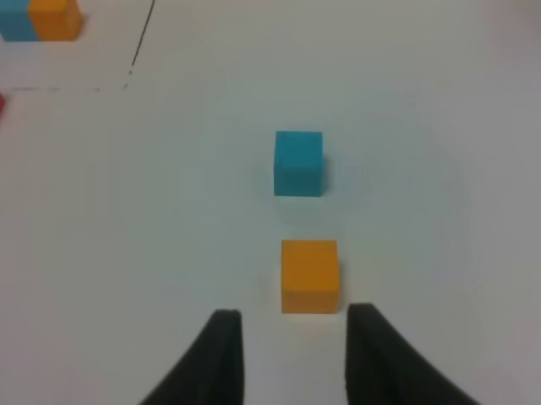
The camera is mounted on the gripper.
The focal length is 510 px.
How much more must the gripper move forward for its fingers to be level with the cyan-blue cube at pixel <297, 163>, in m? approximately 0.289 metres
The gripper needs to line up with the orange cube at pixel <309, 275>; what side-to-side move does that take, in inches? 1.2 inches to the right
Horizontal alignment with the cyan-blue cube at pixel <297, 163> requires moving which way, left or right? right
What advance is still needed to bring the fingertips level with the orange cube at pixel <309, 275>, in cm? approximately 20.4 centimetres
